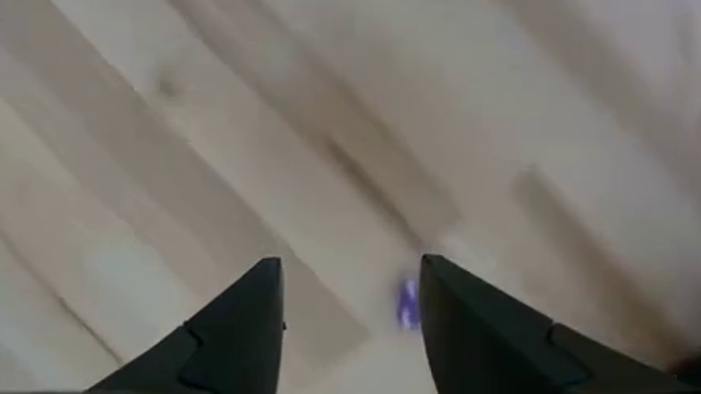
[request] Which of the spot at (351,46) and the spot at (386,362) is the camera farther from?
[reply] The spot at (386,362)
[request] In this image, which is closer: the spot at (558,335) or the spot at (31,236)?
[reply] The spot at (558,335)
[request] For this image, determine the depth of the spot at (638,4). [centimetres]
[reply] 17.4 centimeters
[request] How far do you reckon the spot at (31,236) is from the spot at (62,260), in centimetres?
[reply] 1.6 centimeters
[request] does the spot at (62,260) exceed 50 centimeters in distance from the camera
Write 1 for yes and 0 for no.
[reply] 0
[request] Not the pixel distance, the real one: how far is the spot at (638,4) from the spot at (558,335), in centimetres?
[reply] 14.4 centimeters
